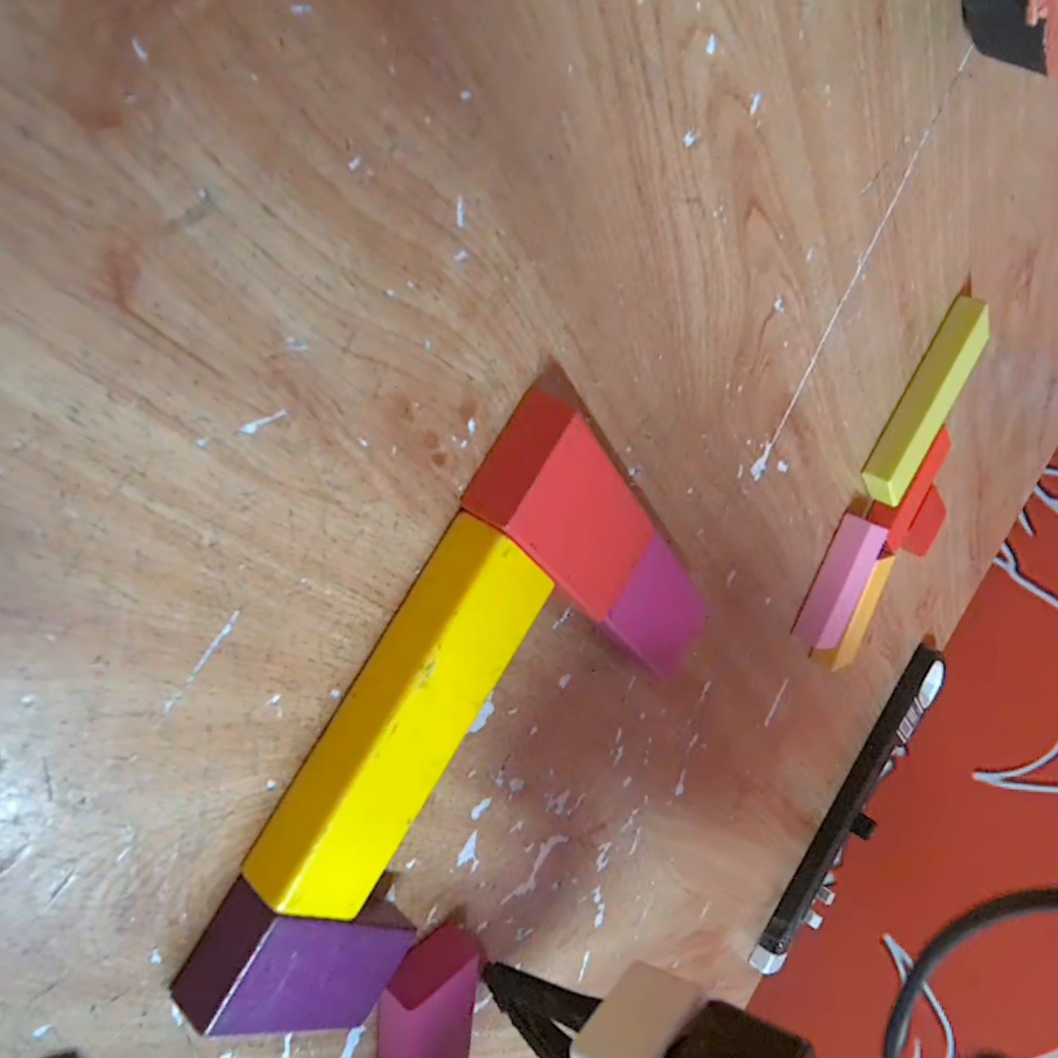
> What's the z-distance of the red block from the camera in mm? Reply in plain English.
The red block sits about 203 mm away.
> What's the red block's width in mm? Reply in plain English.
Roughly 30 mm.
